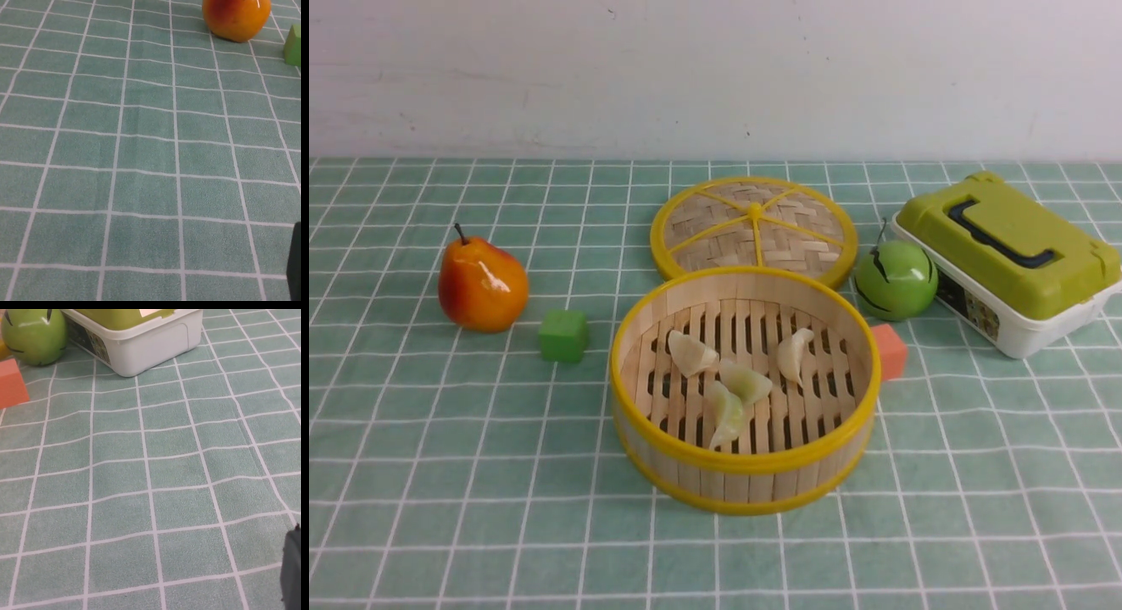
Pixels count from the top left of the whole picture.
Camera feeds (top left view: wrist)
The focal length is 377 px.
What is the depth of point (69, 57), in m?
0.390
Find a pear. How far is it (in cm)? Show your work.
Location: (235, 18)
Edge pixels: (205, 21), (267, 21)
Apparent size = 267 − 205 = 62 px
Physical size ≈ 7.3 cm
Distance from the camera = focal length × physical size / apparent size = 377 × 7.3 / 62 = 44.4 cm
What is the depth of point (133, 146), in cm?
31.0
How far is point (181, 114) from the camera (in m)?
0.352
